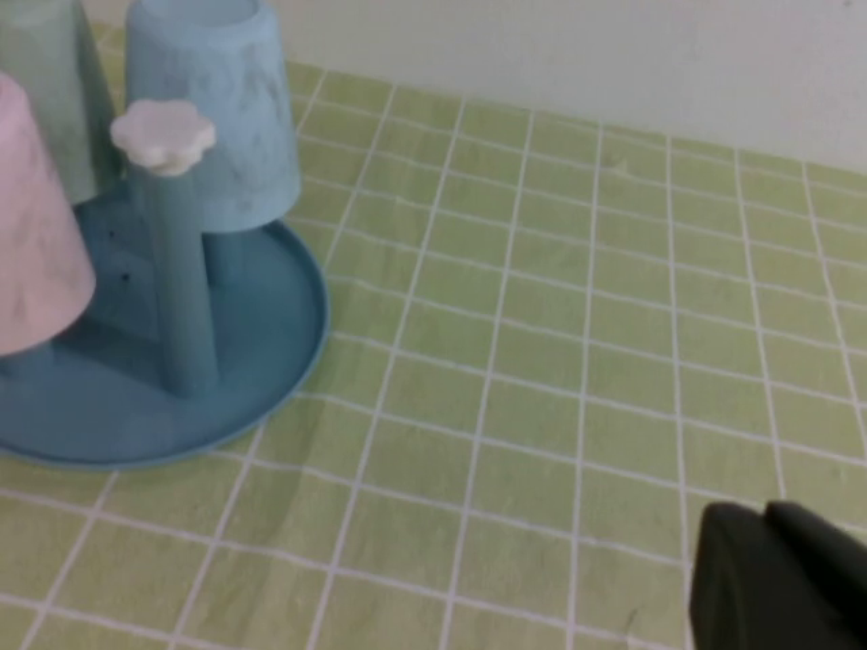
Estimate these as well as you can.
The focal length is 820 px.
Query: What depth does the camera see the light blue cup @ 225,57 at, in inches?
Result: 12.2 inches.
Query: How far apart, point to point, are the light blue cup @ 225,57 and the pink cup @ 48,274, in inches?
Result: 4.1 inches.
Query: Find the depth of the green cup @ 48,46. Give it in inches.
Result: 12.3 inches.
